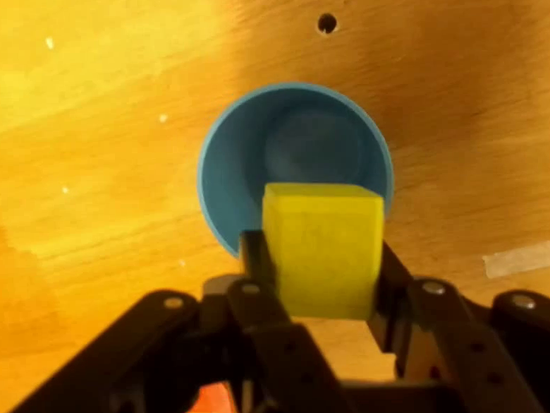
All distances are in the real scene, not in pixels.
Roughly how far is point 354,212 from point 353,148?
173 mm

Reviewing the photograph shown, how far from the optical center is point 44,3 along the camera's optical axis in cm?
32.1

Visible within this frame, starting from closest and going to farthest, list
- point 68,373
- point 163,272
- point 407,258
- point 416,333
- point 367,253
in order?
1. point 68,373
2. point 416,333
3. point 367,253
4. point 407,258
5. point 163,272

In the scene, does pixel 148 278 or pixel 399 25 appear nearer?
pixel 399 25

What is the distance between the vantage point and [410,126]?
0.988ft

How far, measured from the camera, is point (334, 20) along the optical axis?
0.297 meters

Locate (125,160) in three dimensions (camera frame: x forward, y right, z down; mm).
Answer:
(339, -100, -31)

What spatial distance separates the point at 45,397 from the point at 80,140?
284mm

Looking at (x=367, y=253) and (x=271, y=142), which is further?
(x=271, y=142)

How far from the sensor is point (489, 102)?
0.954ft

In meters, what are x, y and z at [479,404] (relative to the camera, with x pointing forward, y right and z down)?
(0.082, 0.032, 0.031)

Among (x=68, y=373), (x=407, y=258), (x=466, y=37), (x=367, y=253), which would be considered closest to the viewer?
(x=68, y=373)

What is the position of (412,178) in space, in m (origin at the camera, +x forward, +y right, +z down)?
(0.308, 0.078, -0.016)

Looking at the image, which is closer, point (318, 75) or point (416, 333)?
point (416, 333)

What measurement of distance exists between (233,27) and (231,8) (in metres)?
0.010

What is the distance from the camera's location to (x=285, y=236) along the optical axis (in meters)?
0.143

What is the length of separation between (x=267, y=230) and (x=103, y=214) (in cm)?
23.2

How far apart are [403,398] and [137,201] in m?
0.280

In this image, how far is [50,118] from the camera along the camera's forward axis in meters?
0.341

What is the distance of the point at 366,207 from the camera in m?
0.144

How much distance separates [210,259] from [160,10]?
0.159m

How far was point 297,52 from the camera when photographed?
0.994 feet

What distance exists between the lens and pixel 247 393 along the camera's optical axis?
0.104 m
